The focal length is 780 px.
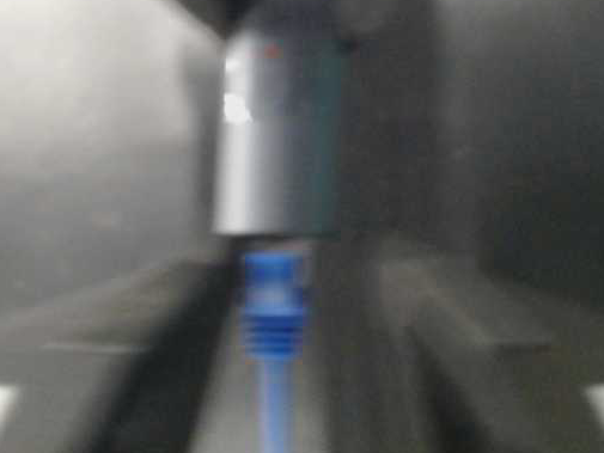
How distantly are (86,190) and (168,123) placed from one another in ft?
0.09

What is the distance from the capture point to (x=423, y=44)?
0.622 ft

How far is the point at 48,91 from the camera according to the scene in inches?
7.80

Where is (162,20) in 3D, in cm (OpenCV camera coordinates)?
(-3.5, -5.2, 19.6)

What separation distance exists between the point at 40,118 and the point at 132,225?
0.04 meters

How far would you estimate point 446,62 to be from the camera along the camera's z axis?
0.621 ft

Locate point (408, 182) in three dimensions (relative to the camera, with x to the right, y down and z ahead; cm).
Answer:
(2.6, -1.1, 18.7)

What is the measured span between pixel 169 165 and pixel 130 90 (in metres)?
0.02

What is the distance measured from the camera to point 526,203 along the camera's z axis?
184 millimetres

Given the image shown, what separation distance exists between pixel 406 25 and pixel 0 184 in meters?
0.11

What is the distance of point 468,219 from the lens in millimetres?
186

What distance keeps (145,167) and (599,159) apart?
0.361 ft

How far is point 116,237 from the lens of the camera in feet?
0.63

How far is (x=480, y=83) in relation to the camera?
18.9 cm

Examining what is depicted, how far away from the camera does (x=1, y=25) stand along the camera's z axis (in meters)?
0.20

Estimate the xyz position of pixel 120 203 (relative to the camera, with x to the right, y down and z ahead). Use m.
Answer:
(-0.045, -0.006, 0.193)

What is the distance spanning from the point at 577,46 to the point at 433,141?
1.66 inches

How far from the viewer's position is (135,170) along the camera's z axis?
0.19 m
